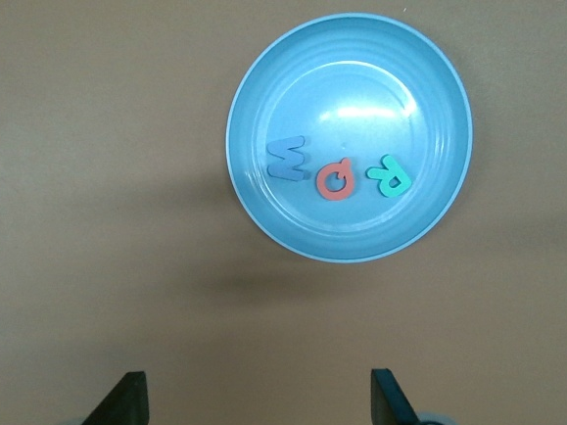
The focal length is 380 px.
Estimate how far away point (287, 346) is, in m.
0.385
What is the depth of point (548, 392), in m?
0.362
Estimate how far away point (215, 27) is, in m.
0.318
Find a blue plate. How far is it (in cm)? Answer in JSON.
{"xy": [349, 129], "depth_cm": 32.1}
